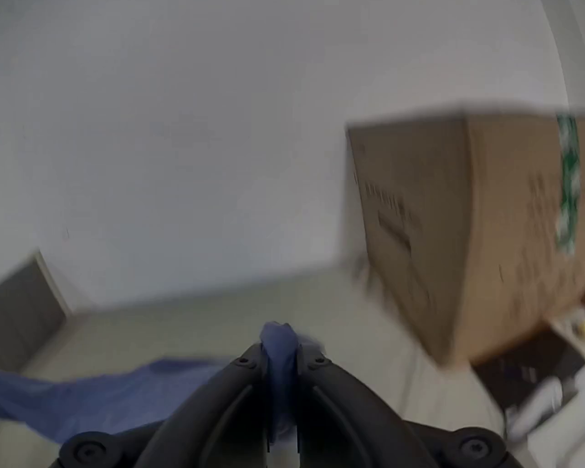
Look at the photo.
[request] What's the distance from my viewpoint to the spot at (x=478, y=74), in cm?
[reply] 73.8 cm
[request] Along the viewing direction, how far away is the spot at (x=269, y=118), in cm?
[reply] 79.4 cm
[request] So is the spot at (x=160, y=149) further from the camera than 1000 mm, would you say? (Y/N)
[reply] N
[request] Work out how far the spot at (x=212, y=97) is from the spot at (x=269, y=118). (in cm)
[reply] 20.2 cm
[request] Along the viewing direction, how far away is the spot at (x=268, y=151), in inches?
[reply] 32.8 in
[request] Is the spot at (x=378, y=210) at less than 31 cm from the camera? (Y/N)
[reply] N
